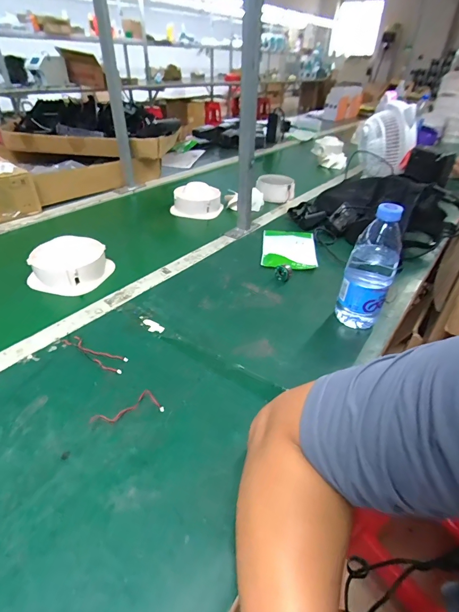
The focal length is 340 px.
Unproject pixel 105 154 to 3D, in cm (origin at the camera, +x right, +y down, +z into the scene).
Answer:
(-38.2, -46.5, 104.8)

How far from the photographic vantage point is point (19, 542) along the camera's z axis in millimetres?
293

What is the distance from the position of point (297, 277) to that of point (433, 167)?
0.772 m

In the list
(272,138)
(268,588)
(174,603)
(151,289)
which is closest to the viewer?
(268,588)

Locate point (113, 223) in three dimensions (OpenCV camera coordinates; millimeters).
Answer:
(-339, -241, 998)

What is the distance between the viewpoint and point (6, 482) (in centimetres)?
33.8

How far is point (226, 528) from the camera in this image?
32.3 centimetres

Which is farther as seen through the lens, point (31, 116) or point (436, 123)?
point (436, 123)

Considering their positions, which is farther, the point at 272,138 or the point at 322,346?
the point at 272,138

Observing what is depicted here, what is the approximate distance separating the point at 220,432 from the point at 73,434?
16.6 centimetres

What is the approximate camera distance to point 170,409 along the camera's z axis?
419 mm

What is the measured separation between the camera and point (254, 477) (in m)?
0.294

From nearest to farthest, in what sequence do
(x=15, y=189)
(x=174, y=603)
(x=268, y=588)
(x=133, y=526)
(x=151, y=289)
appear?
(x=268, y=588) < (x=174, y=603) < (x=133, y=526) < (x=151, y=289) < (x=15, y=189)

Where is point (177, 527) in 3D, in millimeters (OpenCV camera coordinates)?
(-48, 205, 315)

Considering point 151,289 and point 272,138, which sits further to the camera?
point 272,138

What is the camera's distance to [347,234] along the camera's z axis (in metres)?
0.850

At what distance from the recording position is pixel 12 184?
815mm

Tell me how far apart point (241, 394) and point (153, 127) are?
3.078 feet

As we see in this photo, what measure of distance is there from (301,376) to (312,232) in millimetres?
477

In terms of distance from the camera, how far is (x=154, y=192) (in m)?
1.141

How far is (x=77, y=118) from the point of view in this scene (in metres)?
1.071

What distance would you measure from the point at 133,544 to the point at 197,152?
145.3 centimetres

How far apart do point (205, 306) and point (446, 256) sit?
26.02 inches
